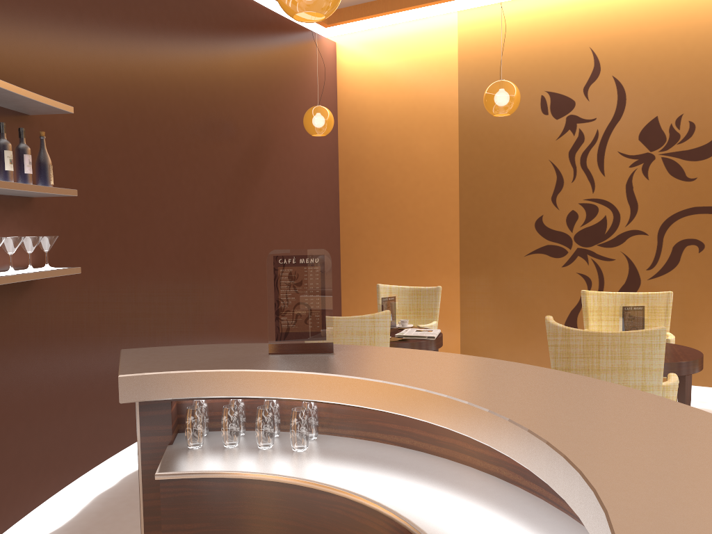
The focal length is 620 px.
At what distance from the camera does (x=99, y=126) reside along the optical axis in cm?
401

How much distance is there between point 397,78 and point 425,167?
106 cm

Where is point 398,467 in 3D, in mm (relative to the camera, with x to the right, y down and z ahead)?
(138, 646, 1987)

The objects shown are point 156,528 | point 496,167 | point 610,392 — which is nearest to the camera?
point 610,392

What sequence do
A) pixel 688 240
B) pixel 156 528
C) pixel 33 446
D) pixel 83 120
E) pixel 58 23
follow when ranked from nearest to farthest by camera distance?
pixel 156 528 < pixel 33 446 < pixel 58 23 < pixel 83 120 < pixel 688 240

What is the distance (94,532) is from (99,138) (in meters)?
2.38

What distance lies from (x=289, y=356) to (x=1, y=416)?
172 centimetres

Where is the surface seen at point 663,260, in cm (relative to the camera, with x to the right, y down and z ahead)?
(285, -6, 571)

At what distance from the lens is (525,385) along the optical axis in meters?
1.89

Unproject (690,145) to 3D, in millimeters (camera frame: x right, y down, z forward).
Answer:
(3008, -1090, 5540)

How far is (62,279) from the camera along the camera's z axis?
363cm

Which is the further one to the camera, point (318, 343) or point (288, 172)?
point (288, 172)

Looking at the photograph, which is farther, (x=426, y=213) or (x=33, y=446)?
(x=426, y=213)

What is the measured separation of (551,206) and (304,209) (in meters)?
2.60

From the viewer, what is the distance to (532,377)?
1988mm

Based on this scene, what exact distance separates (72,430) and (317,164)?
412 centimetres

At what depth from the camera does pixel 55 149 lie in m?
3.58

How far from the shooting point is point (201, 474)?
1.98m

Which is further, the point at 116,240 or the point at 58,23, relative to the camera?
the point at 116,240

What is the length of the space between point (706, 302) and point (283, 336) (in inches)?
183

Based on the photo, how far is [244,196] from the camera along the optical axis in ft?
19.1

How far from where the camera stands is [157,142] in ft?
15.3

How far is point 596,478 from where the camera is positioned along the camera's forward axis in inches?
47.0
